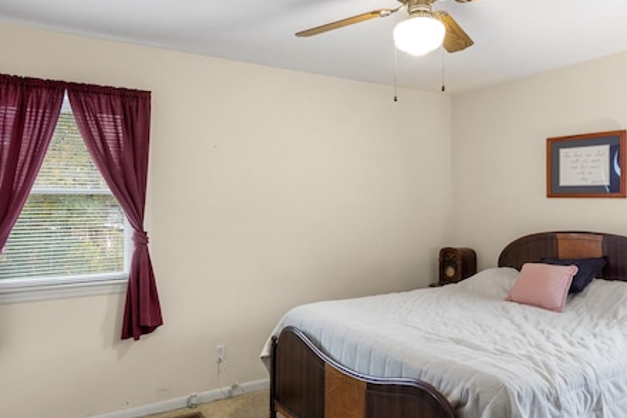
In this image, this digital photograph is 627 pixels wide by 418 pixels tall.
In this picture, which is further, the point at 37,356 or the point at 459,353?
the point at 37,356

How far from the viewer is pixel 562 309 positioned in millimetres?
3037

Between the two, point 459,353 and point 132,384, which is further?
point 132,384

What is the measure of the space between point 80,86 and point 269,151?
1.36m

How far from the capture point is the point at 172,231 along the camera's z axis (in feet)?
10.9

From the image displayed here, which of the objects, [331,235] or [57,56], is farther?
[331,235]

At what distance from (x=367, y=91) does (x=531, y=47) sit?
1354 mm

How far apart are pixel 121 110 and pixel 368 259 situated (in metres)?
2.30

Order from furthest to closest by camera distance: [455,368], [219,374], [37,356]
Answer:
[219,374] > [37,356] > [455,368]

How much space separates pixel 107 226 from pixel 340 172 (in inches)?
73.0

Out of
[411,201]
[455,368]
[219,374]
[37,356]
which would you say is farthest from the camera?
[411,201]

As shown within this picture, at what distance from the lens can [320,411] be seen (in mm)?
2530

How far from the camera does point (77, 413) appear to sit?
3.01 metres

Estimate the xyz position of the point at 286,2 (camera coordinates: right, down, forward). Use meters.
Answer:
(-0.14, -1.07, 2.53)

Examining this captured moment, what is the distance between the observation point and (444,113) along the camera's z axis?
4.72 meters

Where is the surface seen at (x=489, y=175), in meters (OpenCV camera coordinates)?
(1.58, -0.30, 4.39)

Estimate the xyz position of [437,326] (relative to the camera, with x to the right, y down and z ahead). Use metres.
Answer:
(0.67, 0.63, 2.64)

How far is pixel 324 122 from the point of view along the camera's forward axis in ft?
13.1

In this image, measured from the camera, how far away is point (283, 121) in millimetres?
3778

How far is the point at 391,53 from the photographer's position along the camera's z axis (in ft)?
11.2

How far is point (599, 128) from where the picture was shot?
11.8 ft

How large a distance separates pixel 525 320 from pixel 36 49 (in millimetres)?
3288

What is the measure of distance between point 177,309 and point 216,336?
0.37 meters
